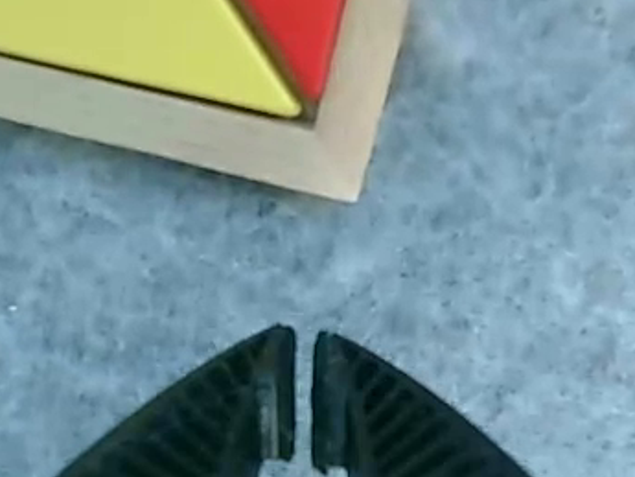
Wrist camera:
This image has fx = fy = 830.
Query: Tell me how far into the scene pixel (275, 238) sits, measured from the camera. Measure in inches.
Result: Its depth is about 5.7 in.
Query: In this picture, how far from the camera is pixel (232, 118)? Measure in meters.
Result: The depth is 0.127 m.
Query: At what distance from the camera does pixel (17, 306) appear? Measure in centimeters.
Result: Looks like 15.3 cm.
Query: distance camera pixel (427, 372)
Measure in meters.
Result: Around 0.154 m.
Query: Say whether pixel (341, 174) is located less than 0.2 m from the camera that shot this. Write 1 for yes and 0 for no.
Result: 1
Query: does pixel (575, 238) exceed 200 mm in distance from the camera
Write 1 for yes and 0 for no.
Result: 0
